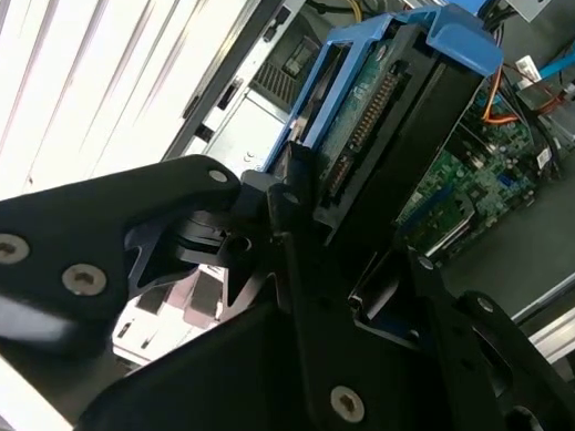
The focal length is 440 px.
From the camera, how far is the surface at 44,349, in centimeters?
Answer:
Approximately 6.6 cm.
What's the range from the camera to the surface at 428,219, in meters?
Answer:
It's 0.487 m away.
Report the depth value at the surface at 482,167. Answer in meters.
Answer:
About 0.478 m from the camera.
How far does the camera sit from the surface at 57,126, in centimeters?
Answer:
51.0 cm, roughly.
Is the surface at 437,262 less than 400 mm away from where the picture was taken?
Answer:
no
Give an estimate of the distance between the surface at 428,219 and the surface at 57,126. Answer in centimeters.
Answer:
About 43.4 cm.
